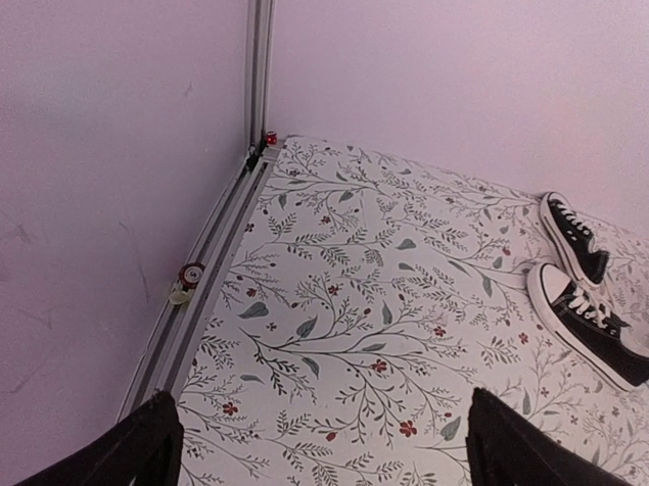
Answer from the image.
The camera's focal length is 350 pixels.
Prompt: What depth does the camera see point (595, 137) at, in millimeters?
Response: 489 millimeters

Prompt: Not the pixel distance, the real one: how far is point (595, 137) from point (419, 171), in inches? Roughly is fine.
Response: 14 inches

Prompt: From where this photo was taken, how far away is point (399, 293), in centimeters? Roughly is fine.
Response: 42 centimeters

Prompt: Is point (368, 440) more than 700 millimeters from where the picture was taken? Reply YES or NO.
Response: NO

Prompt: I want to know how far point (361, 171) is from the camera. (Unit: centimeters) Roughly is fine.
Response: 57 centimeters

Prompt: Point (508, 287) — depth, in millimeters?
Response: 455 millimeters

